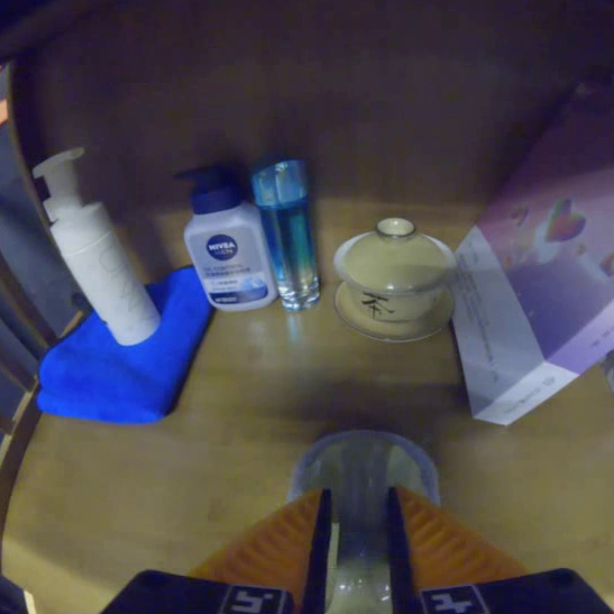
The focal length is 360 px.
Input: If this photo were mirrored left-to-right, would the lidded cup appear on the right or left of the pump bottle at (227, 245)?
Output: left
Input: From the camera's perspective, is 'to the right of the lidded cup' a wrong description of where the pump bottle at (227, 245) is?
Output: yes
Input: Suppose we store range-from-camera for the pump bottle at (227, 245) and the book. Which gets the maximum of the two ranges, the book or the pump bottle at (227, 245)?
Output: the pump bottle
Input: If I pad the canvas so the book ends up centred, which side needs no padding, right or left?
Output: left
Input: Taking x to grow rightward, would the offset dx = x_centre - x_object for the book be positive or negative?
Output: negative
